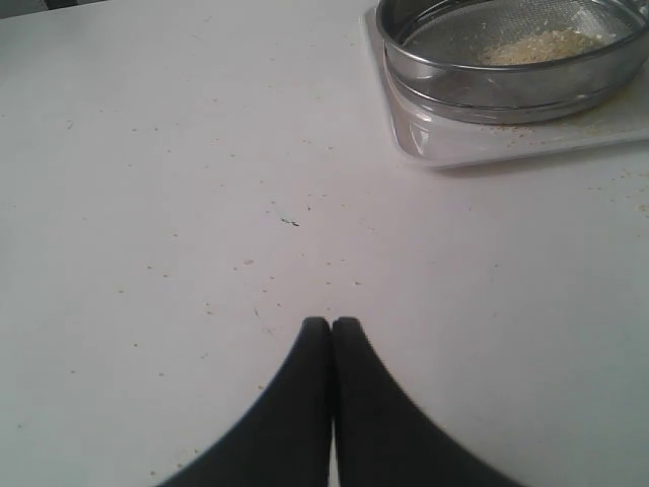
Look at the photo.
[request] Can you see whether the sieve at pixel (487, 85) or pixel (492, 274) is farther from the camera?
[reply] The sieve at pixel (487, 85)
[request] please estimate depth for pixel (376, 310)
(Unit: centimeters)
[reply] About 26.6 centimeters
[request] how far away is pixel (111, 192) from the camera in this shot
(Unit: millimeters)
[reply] About 373 millimeters
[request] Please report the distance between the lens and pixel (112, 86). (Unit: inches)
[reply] About 19.4 inches
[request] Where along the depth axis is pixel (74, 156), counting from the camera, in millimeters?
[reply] About 415 millimeters
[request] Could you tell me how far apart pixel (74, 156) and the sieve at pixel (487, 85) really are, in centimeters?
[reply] About 32.6 centimeters
